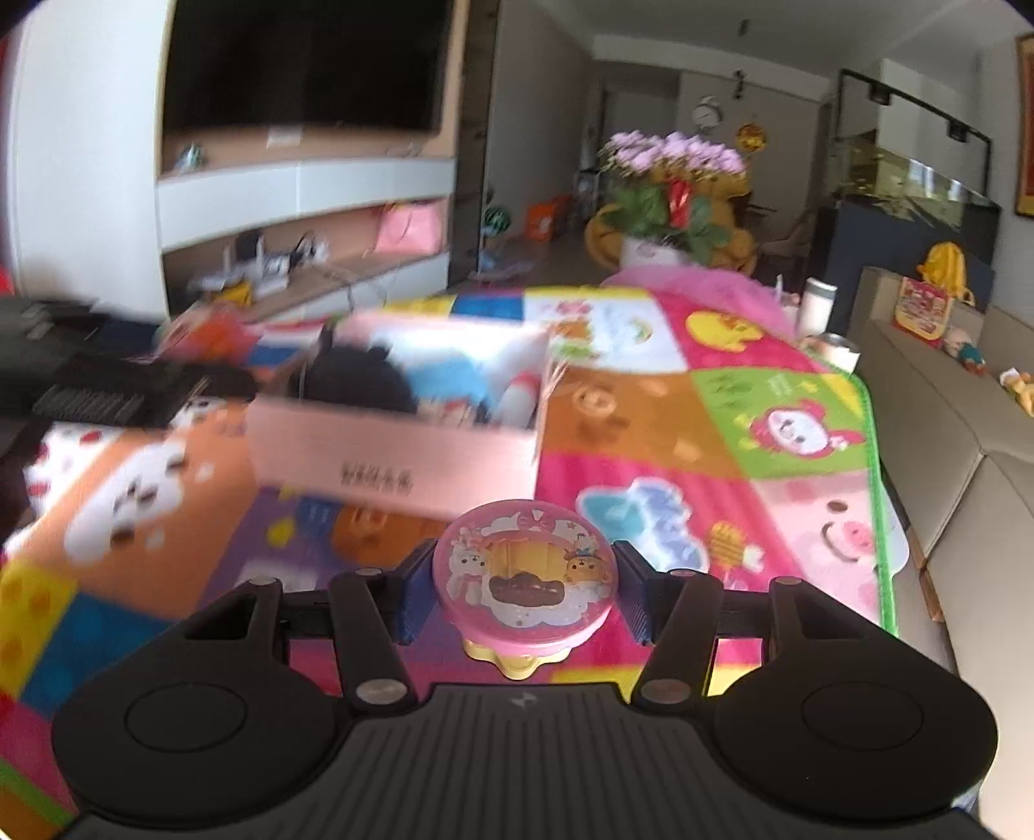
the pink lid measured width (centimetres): 4.6
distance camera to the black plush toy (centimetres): 33.5
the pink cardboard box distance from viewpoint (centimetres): 28.4
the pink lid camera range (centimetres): 11.7
